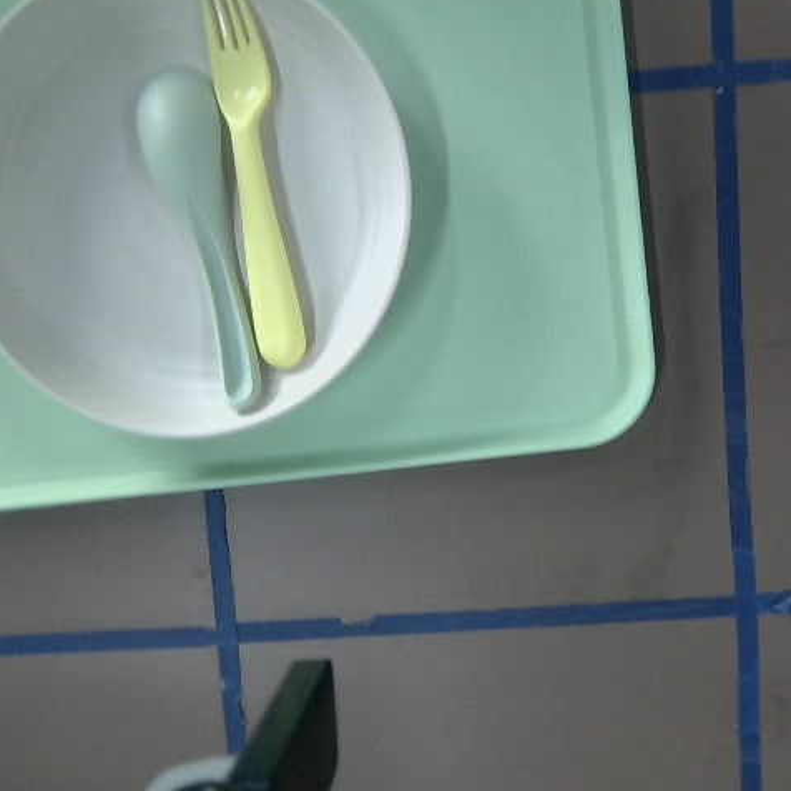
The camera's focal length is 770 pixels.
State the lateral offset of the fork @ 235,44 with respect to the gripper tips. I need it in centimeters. 12.9 cm to the left.
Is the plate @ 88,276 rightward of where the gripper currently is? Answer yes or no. No.
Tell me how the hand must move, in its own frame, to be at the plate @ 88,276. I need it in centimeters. 19.9 cm to the left; 9.1 cm up; 19.0 cm forward.
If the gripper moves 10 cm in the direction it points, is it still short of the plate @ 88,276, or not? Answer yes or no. Yes.
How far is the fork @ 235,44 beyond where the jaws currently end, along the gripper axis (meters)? About 0.186 m.
